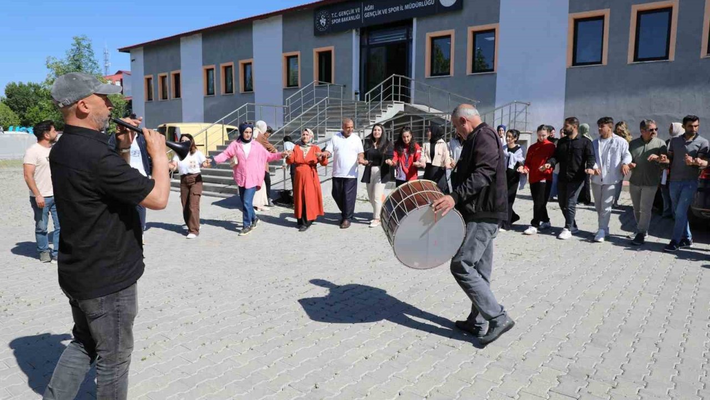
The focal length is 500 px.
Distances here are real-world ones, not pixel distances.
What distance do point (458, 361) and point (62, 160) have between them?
9.67 feet

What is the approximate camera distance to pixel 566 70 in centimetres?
1502

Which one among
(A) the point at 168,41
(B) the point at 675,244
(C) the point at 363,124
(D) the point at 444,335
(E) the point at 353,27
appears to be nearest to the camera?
(D) the point at 444,335

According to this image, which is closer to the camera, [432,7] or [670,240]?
[670,240]

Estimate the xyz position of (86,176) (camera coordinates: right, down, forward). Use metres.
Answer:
(-1.26, -0.11, 2.36)

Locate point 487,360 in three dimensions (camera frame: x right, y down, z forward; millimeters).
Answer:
(1004, 1214, 3812)

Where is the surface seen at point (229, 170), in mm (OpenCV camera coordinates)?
(-3478, -806, 13961)

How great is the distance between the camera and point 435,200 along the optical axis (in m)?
3.83

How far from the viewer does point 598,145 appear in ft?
26.0

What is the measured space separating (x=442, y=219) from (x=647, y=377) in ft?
5.88

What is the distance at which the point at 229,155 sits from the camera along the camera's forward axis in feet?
28.0

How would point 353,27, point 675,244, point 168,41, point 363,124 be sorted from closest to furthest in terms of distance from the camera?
point 675,244, point 363,124, point 353,27, point 168,41

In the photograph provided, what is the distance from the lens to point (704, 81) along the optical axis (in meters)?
12.9

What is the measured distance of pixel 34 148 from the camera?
6387mm

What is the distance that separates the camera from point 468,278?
3984mm

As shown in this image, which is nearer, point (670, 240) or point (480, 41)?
point (670, 240)

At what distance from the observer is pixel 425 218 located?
12.6 ft

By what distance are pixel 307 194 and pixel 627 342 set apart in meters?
5.92

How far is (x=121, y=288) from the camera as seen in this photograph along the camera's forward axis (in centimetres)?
254

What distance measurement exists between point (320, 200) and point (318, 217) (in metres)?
0.93

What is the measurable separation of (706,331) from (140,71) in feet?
105

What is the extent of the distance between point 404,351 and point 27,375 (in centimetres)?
271

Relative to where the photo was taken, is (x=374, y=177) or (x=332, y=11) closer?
(x=374, y=177)
